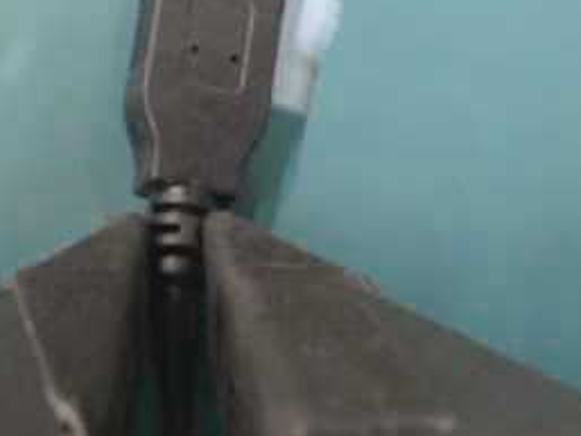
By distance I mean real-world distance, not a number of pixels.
### Distance, the spot at (256, 62) to the spot at (532, 292)? Reply in plain English.
I get 39 millimeters.

### Guess how far the spot at (532, 292) is from the lens. Reply in plain English.
About 162 millimeters from the camera.

### What's the straight distance from the spot at (50, 35) over to the spot at (521, 306)? Reply in plain English.
~59 millimeters

### Give the depth of the spot at (50, 35) relative to the camera. Reply in plain English.
Its depth is about 160 millimeters.

### What's the distance to the spot at (376, 41) from the camera position? Reply in plain English.
169 millimeters from the camera.

### If I'm looking through this camera, how far away is the spot at (351, 202)? Reply in plain English.
The camera is 165 millimeters from the spot at (351, 202).

### what's the real distance the spot at (376, 41) to the spot at (351, 202)
Reply in plain English.
Approximately 19 millimeters.

### What's the depth to the spot at (161, 263)? Reply in plain English.
Its depth is about 158 millimeters.

